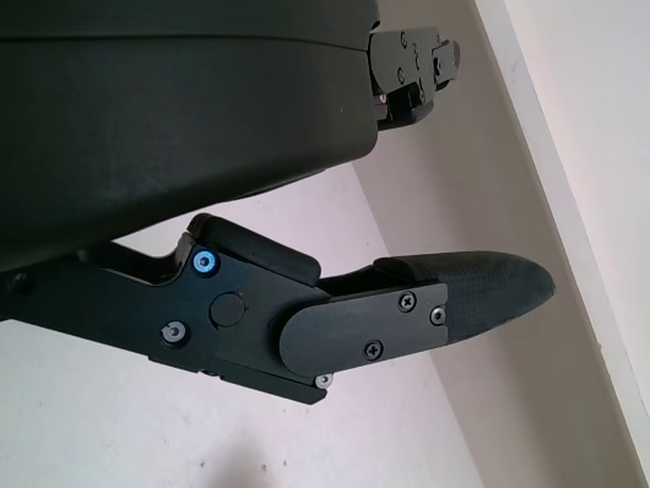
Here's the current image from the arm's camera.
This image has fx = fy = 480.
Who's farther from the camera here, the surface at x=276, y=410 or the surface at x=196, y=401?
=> The surface at x=276, y=410.
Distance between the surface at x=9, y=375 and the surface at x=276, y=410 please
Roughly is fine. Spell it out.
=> Fifteen centimetres.
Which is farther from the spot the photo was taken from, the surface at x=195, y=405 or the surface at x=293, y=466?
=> The surface at x=293, y=466.
